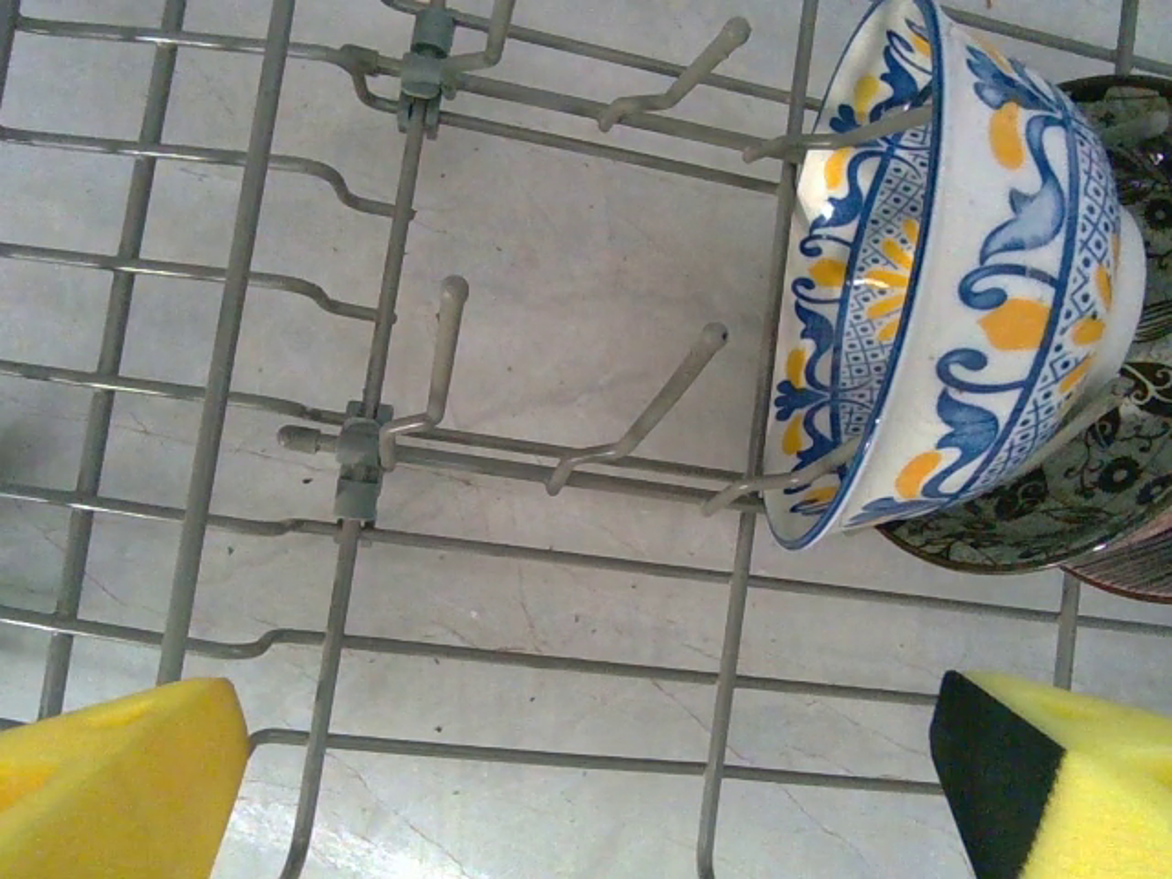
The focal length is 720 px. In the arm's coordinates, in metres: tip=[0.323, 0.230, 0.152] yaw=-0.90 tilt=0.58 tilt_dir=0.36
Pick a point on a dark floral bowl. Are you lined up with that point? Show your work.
Dark floral bowl: at (1105, 484)
Going straight down, the gripper lands at: (503, 595)
Error right in the image ≈ 0.150 m
Error up in the image ≈ 0.030 m
Image right, in the arm's axes = (cos(yaw), sin(yaw)) = (cos(-0.90), sin(-0.90)) = (0.622, -0.783)
Image up, in the arm's axes = (-sin(yaw), cos(yaw)) = (0.783, 0.622)
Move = error right × image right + error up × image up = 0.150 × (0.622, -0.783) + 0.030 × (0.783, 0.622) = (0.117, -0.099) m
New position = tip + move = (0.323, 0.230) + (0.117, -0.099) = (0.440, 0.131) m
Length of the move = √(0.117² + (-0.099)²) = 0.153 m
Lined up (within 0.02 m)? 0.153 ≥ 0.02, so no
